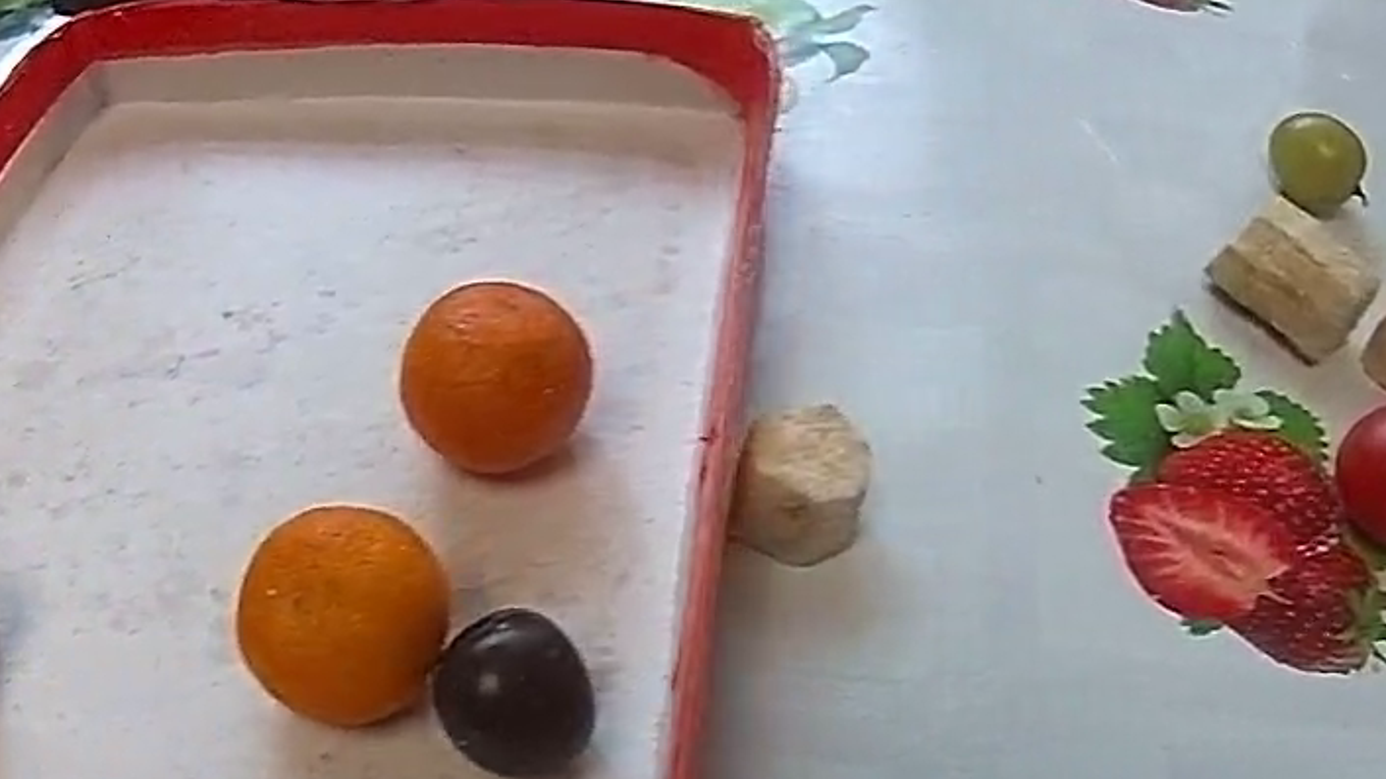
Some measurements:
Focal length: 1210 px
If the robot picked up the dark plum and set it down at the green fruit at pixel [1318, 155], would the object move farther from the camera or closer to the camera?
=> farther
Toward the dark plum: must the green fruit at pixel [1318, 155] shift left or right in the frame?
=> left
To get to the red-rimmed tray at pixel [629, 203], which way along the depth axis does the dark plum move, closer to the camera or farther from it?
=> farther
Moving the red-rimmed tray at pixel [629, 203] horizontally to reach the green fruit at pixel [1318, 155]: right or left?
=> right
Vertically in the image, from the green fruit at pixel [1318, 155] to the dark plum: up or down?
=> down
